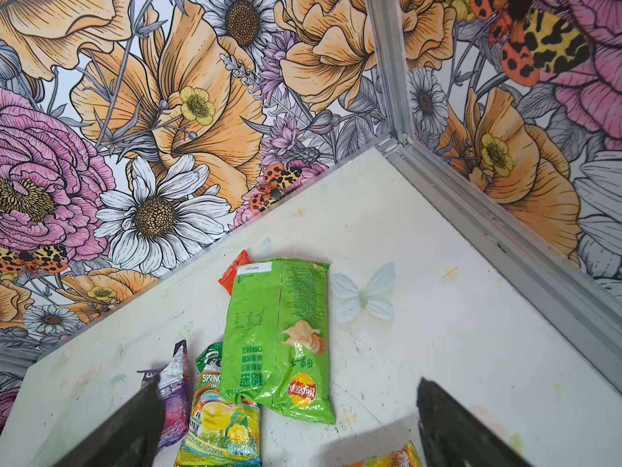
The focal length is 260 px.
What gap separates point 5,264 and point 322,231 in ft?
2.299

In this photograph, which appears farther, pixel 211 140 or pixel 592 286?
pixel 211 140

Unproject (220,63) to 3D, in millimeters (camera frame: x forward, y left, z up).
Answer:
(444, 155, 268)

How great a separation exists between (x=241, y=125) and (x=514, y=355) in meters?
0.532

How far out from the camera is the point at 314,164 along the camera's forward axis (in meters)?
0.629

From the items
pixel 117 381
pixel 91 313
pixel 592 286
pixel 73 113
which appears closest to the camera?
pixel 592 286

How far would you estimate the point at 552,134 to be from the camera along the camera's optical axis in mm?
319

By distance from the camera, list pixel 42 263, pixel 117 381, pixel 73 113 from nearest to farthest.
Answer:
1. pixel 73 113
2. pixel 117 381
3. pixel 42 263

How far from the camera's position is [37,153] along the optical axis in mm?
427

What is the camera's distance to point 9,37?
1.126 feet

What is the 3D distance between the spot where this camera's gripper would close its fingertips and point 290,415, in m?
0.295

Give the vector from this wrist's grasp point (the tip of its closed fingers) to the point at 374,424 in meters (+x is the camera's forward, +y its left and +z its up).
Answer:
(0.222, -0.084, -0.161)

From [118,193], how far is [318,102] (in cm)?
44.6

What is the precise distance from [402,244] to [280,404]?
28.8 cm

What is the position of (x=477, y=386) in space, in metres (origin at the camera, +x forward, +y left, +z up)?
(0.301, -0.184, -0.160)

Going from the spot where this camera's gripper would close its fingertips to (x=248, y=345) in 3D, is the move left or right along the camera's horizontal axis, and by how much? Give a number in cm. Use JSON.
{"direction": "left", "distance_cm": 8.4}

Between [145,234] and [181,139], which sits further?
[145,234]

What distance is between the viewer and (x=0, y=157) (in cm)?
41.3

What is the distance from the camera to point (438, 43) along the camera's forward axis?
16.22 inches

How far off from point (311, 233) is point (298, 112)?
0.759ft

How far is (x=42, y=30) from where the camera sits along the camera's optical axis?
13.81 inches

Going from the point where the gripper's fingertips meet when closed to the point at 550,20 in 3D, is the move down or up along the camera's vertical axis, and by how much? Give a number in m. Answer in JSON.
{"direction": "up", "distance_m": 0.235}

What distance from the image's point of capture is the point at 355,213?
1.675ft

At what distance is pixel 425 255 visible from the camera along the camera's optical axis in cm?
41.1

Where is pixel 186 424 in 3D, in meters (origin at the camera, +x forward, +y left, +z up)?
(0.363, 0.186, -0.267)

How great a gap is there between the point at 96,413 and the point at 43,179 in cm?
44.6
